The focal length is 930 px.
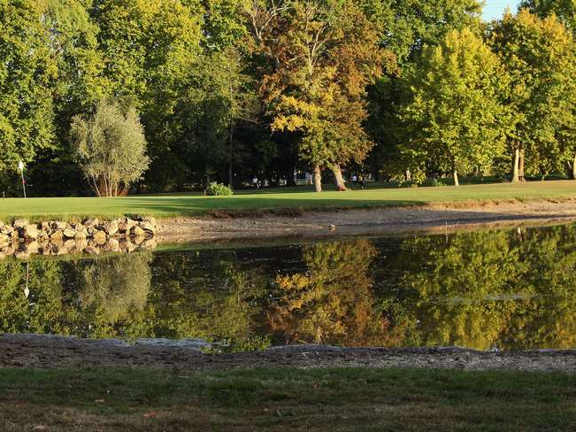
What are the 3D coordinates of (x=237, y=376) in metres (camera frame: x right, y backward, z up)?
(-0.68, -12.54, -2.16)

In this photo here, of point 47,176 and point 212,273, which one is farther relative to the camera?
point 47,176

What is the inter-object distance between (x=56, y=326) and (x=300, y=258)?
14128mm

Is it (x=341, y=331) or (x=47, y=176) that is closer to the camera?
(x=341, y=331)

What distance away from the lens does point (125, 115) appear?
2699 inches

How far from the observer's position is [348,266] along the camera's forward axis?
3016 cm

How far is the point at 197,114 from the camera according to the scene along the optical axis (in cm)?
7202

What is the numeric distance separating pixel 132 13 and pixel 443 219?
37.9m

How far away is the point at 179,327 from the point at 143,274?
33.7ft

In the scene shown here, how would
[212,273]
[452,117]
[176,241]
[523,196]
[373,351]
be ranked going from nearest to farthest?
[373,351] < [212,273] < [176,241] < [523,196] < [452,117]

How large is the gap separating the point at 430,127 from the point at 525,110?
8.71 m

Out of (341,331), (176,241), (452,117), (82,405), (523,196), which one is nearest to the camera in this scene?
(82,405)

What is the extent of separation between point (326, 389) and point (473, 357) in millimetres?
4256

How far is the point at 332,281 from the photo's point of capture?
26.8 metres

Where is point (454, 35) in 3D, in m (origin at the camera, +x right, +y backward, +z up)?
(12.26, -69.46, 13.29)

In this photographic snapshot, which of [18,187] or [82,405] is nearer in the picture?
[82,405]

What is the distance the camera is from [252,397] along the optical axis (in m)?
11.1

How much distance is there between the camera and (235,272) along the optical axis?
29332mm

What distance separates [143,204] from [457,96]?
27584mm

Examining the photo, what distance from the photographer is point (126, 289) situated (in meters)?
26.1

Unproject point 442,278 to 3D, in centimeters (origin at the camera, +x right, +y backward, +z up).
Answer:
(434, -2639, -175)

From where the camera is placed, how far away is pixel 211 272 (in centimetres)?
2950

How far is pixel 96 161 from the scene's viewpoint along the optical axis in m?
63.9
